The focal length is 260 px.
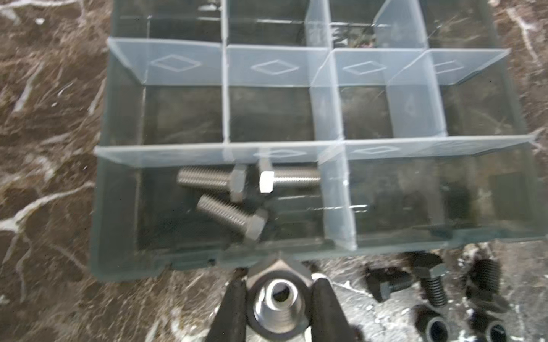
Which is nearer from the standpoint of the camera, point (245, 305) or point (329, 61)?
point (245, 305)

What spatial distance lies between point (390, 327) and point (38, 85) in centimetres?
32.9

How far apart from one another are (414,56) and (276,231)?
16.2 cm

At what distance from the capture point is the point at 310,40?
21.8 cm

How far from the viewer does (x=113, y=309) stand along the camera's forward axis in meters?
0.19

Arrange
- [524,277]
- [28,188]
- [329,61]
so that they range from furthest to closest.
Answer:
[524,277] > [28,188] > [329,61]

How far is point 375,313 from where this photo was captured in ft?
0.68

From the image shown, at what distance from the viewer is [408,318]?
0.686ft

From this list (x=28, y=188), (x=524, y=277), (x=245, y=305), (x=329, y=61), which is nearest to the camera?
(x=245, y=305)

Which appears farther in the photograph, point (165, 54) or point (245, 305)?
point (165, 54)

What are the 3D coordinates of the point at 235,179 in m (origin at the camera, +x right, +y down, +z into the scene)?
(-0.027, 0.005, 0.184)

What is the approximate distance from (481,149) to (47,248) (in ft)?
1.10

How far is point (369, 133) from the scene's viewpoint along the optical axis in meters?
0.23

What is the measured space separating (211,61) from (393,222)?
0.620 feet

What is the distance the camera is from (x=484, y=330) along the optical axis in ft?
0.67

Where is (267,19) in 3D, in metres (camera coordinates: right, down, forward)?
(-0.006, -0.133, 0.231)

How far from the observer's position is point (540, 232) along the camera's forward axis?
0.18 meters

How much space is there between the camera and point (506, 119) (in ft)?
0.65

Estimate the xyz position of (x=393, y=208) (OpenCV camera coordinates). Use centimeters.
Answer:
(10.1, 2.9, 21.9)

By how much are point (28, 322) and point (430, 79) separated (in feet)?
1.04

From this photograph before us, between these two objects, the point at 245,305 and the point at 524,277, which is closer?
the point at 245,305

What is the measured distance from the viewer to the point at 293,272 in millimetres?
92

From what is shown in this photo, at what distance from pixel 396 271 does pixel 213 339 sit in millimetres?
185
